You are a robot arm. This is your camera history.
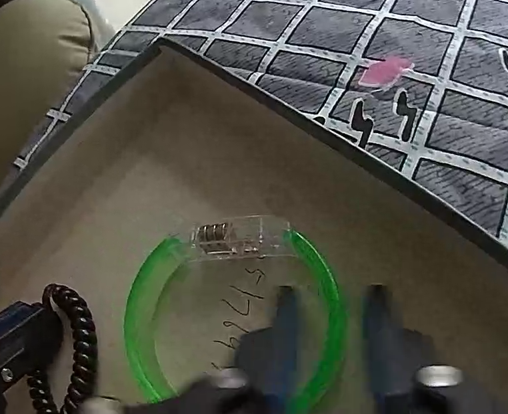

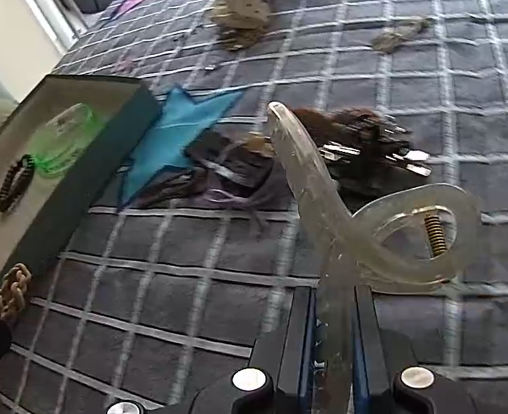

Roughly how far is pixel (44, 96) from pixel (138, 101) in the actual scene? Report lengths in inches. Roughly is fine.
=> Close to 8 in.
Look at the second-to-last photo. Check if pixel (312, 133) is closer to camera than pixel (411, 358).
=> No.
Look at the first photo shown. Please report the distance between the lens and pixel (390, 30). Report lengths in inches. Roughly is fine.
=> Roughly 7 in from the viewpoint.
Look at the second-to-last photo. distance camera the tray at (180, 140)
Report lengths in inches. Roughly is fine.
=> About 7 in.
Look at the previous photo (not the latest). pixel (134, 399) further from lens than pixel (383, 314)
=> Yes.
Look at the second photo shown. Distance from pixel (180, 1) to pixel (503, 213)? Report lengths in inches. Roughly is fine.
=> Estimated: 19 in.
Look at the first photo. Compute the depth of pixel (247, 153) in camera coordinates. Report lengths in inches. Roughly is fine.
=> Somewhere near 6 in.
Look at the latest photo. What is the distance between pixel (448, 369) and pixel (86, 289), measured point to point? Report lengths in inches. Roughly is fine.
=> 9 in or so.
